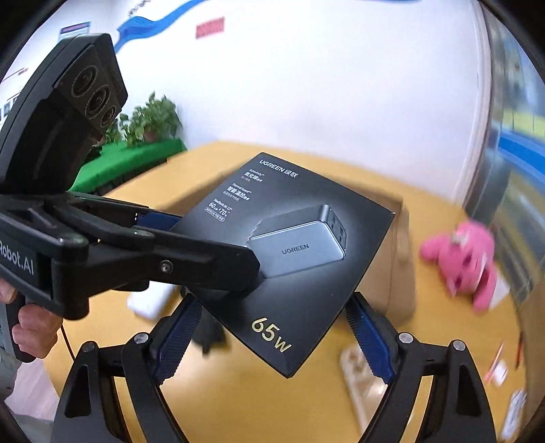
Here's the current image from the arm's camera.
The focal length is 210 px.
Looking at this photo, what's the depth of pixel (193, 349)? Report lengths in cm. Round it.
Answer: The depth is 24 centimetres.
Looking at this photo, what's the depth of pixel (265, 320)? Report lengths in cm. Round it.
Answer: The depth is 9 centimetres.
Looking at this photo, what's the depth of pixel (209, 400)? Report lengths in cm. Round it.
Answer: The depth is 18 centimetres.
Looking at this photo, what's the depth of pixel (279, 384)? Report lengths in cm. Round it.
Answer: The depth is 21 centimetres.
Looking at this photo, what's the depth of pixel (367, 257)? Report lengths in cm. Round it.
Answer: The depth is 10 centimetres.
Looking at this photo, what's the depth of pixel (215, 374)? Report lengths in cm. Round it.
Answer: The depth is 21 centimetres.
